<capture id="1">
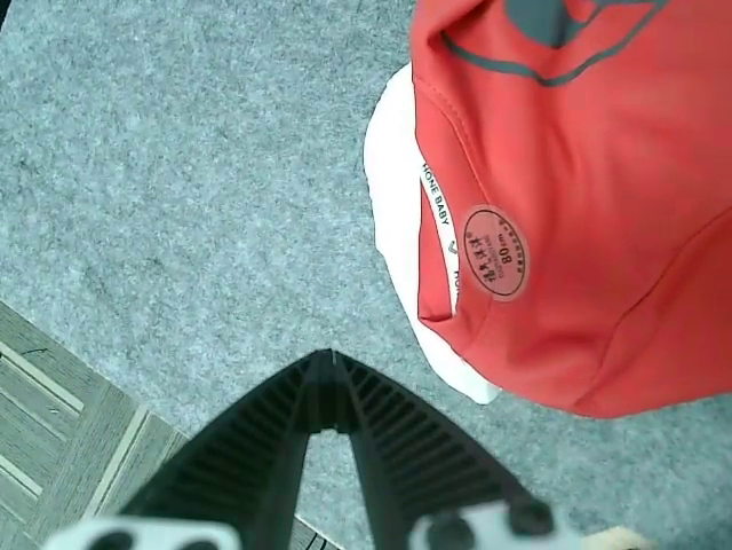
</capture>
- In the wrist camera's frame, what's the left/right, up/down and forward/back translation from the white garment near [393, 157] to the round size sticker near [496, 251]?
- 3.7 cm to the right, then 4.4 cm down, then 3.9 cm back
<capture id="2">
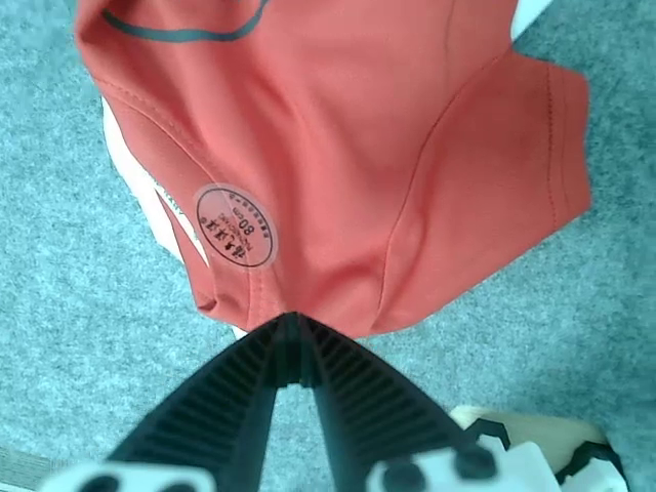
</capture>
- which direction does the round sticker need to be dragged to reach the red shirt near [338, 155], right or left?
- Right
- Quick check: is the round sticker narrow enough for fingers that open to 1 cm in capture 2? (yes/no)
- No
